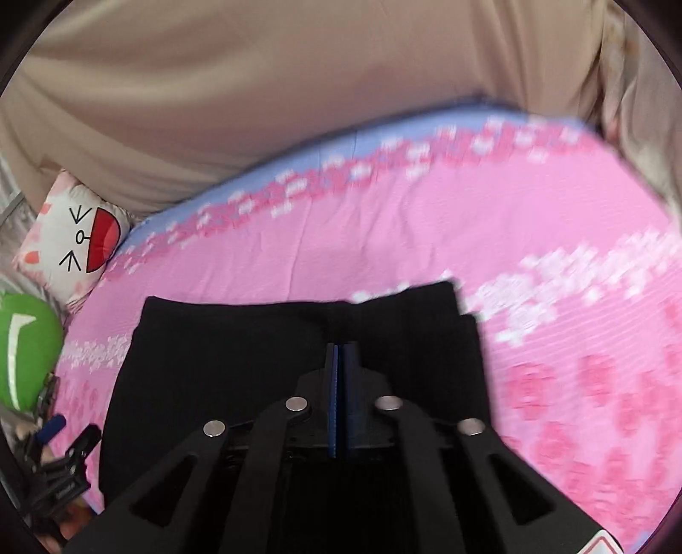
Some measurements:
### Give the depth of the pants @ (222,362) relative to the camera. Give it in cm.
14.0

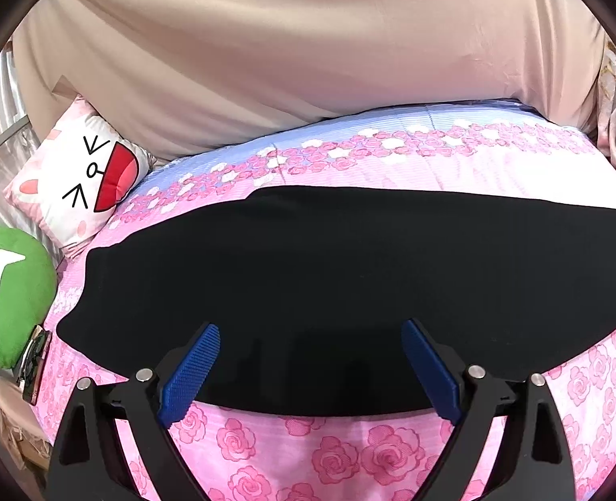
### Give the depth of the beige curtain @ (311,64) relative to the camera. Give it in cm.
32.0

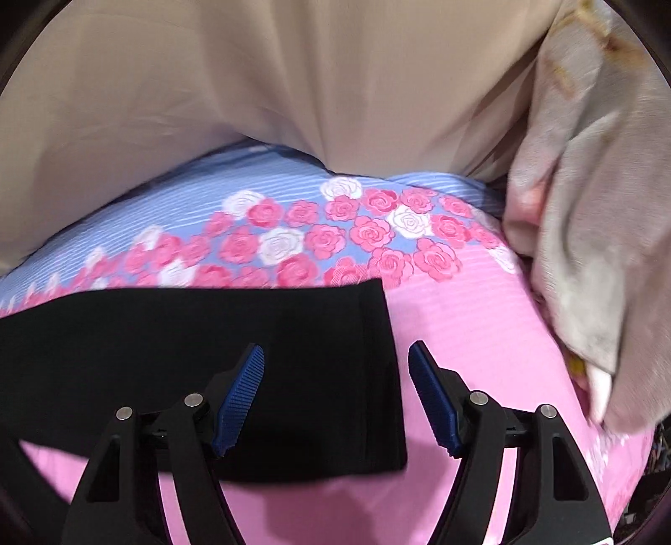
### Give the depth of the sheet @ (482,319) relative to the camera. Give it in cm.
16.8

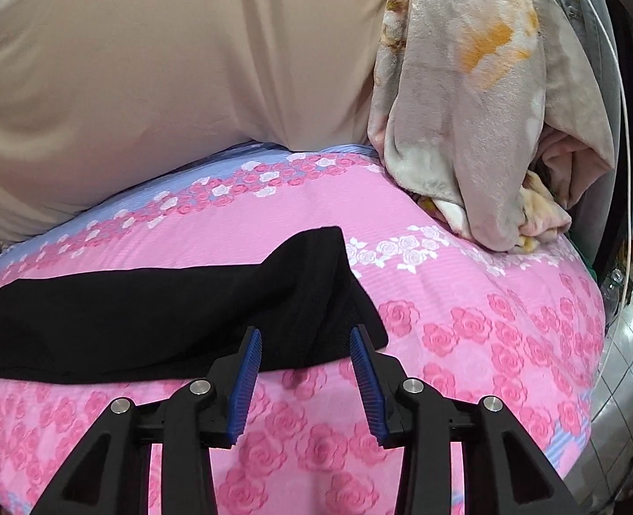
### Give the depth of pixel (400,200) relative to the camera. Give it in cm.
37.8

